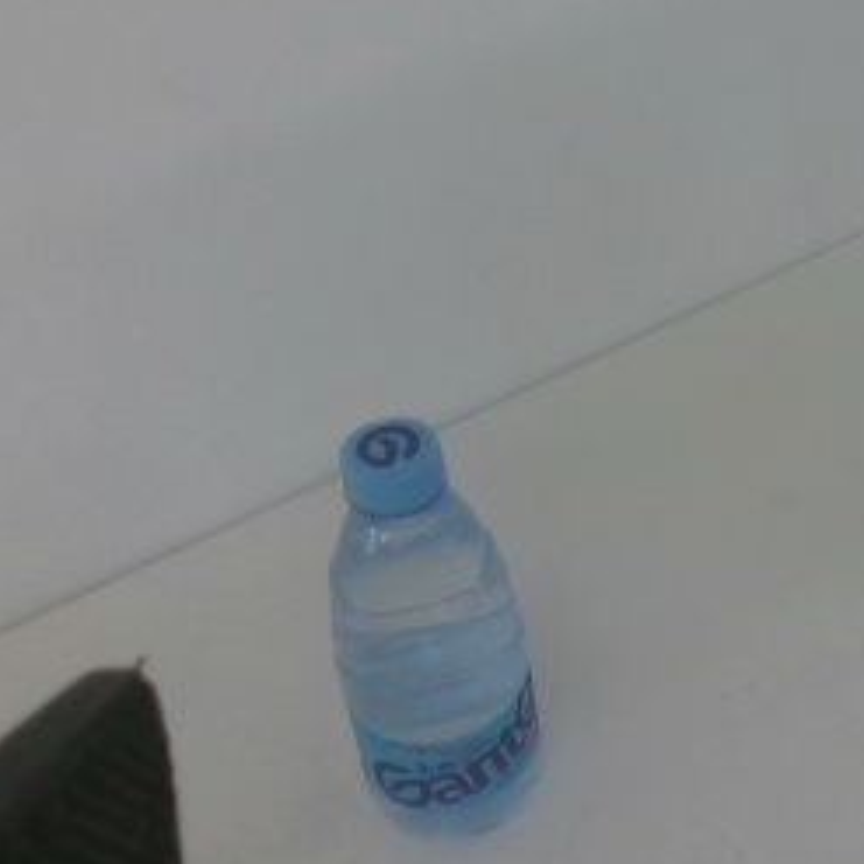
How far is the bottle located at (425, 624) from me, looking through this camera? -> ~49.9 centimetres
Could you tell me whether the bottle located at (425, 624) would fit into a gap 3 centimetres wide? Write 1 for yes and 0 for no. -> 0
